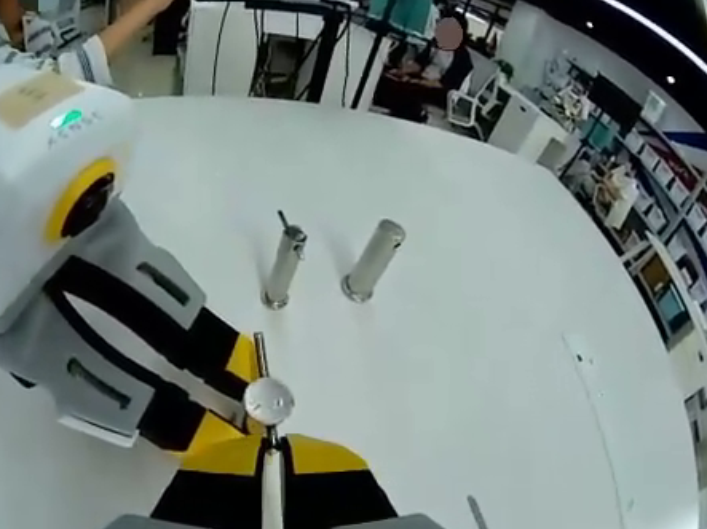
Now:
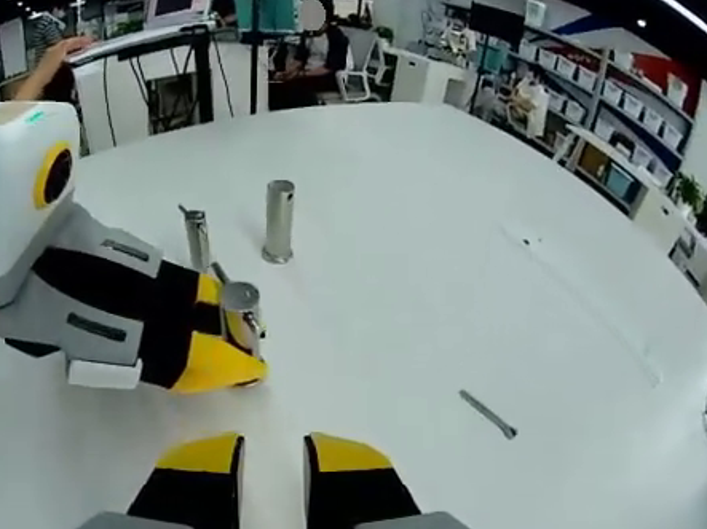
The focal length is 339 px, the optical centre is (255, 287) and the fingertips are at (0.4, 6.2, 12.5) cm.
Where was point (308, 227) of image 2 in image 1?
[396, 270]
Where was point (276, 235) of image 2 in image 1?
[365, 271]
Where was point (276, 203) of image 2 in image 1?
[380, 245]
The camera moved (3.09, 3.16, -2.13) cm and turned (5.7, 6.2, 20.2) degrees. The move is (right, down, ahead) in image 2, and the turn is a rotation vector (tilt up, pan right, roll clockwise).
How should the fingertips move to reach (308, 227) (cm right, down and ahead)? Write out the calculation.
In image 1: (396, 270)
Lens distortion: too large to triangulate
Depth ≈ 30.2 cm
Right of the camera ≈ 4.9 cm
Down from the camera ≈ -5.5 cm
Offset = (right, down, depth) - fingertips = (4.9, -5.5, 30.2) - (0.4, 6.2, 12.5) = (4.5, -11.7, 17.7) cm
If I closed now, would that point be between the fingertips? no
